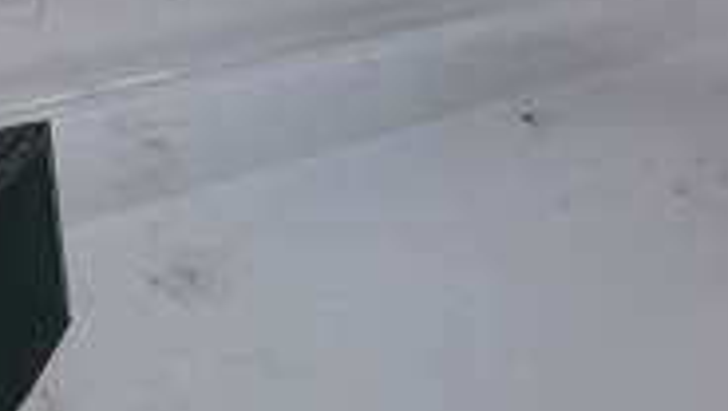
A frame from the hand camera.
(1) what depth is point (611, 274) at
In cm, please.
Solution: 21.5 cm
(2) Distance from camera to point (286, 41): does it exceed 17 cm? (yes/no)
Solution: Yes
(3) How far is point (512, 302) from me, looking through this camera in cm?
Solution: 20.3 cm
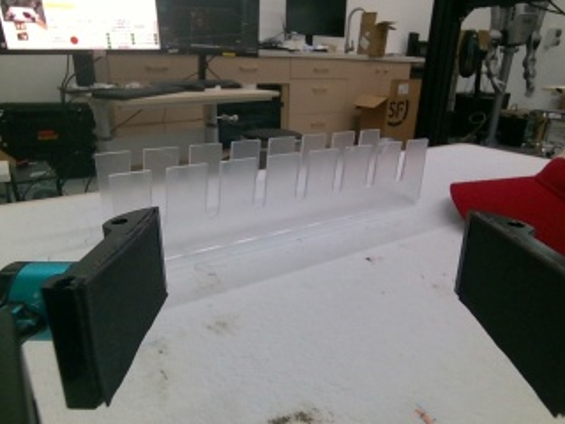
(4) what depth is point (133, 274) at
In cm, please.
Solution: 8.3 cm
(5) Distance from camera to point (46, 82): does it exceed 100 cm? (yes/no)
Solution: Yes
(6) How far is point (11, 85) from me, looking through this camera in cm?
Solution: 258.4 cm
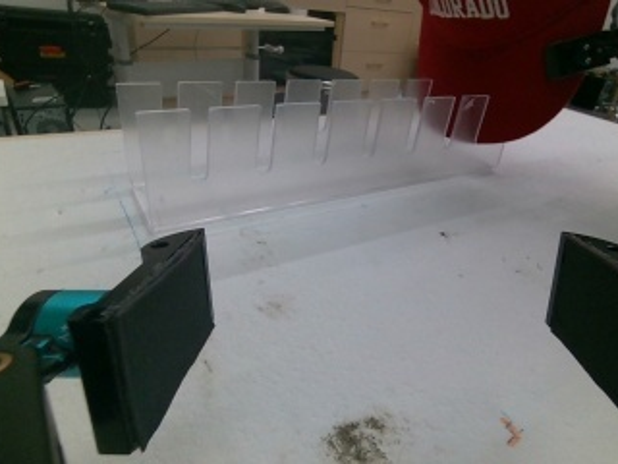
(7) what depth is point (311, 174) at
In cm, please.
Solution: 27.5 cm
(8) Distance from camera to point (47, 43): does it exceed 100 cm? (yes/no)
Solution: Yes
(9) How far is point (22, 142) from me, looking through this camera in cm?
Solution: 34.5 cm
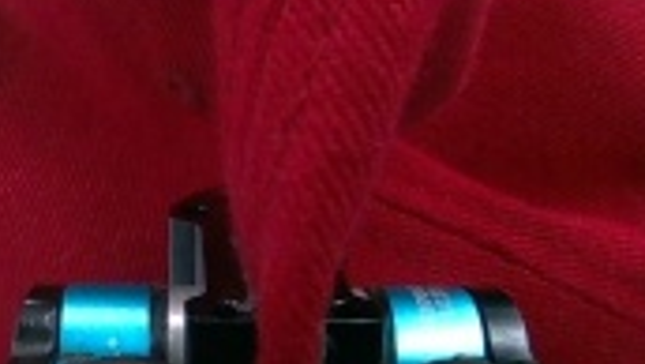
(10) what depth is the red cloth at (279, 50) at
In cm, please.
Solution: 8.1 cm
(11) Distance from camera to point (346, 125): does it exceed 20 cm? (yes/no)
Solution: No
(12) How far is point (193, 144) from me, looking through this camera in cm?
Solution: 12.3 cm
